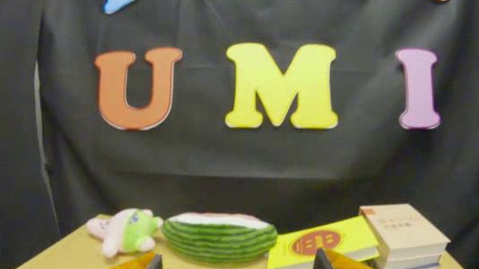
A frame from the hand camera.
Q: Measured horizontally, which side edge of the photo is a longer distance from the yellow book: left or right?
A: left
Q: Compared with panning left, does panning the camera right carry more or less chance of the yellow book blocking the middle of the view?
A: more
